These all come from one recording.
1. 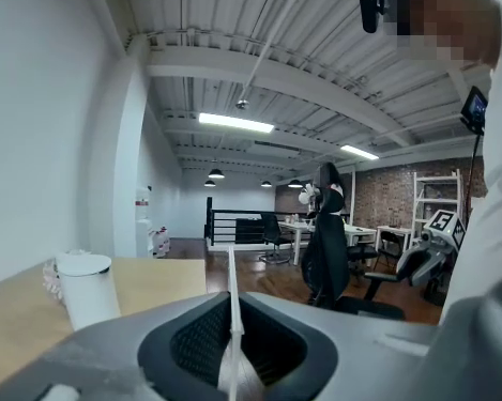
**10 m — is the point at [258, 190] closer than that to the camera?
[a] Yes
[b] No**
a

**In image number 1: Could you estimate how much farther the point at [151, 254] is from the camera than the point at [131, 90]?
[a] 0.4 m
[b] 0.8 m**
b

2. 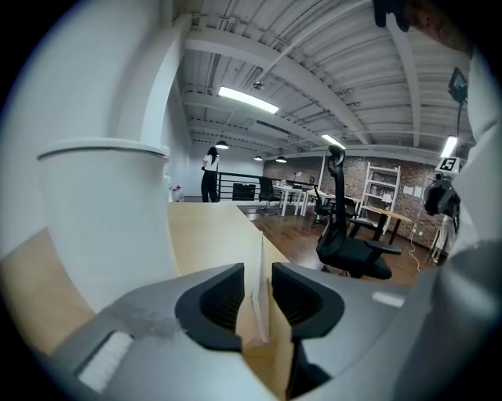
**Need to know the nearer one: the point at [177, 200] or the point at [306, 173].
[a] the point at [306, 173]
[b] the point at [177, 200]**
b

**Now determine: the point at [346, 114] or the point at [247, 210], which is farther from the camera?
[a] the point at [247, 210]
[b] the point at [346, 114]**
a

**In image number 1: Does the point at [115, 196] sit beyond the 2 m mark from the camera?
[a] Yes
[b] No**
b

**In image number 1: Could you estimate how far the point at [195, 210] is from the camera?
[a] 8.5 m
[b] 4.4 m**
b

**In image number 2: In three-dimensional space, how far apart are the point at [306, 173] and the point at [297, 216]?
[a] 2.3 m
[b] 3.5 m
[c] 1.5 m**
a

